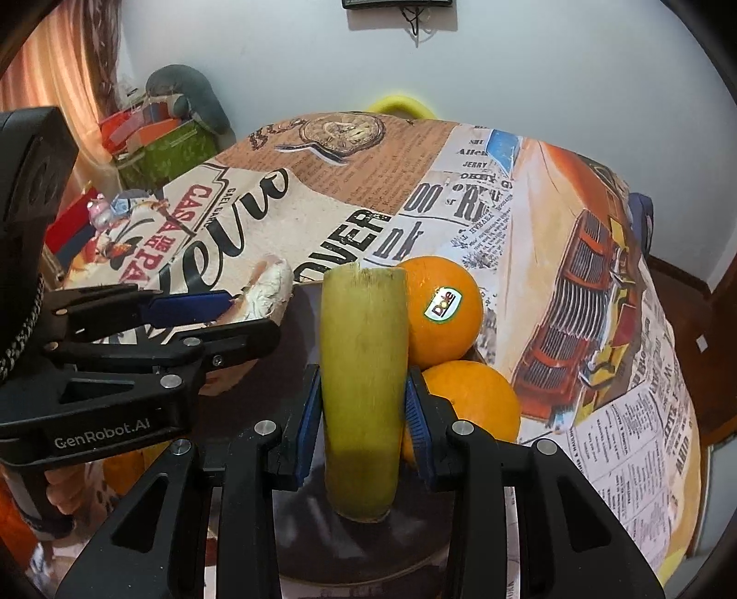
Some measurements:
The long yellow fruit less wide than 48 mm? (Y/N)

Y.

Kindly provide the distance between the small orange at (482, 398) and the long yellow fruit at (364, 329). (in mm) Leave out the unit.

65

